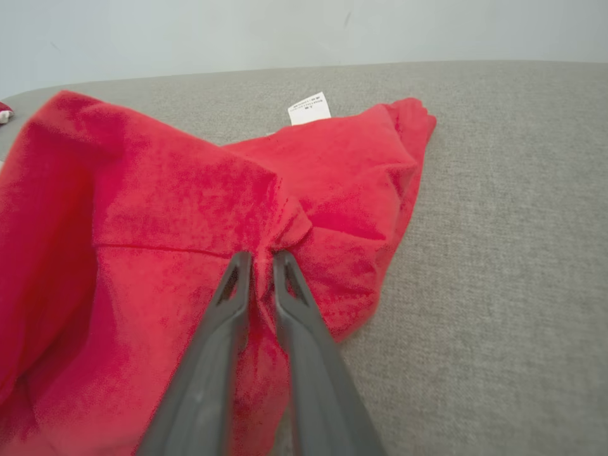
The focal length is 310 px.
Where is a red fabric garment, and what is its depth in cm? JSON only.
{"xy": [125, 208], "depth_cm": 12.0}
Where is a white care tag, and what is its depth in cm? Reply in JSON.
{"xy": [311, 109], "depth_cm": 19.6}
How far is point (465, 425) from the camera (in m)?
0.092
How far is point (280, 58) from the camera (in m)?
0.478
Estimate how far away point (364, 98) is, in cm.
22.0
